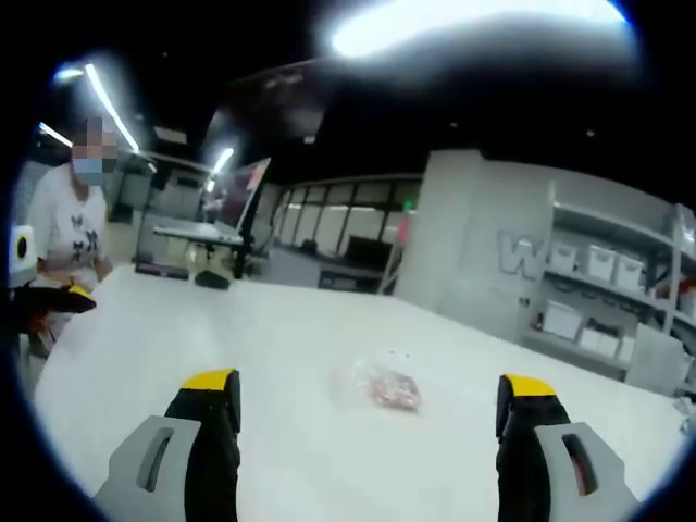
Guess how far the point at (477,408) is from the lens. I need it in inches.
Close to 11.1 inches.
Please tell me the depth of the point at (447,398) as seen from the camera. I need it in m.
The camera is 0.308 metres from the point at (447,398).
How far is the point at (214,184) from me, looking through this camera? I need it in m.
Roughly 4.064 metres from the viewpoint.
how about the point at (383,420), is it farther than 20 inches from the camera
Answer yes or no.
no
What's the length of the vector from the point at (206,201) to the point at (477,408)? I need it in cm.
Estimated: 552.2 centimetres.
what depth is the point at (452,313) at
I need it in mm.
Around 2626 millimetres.
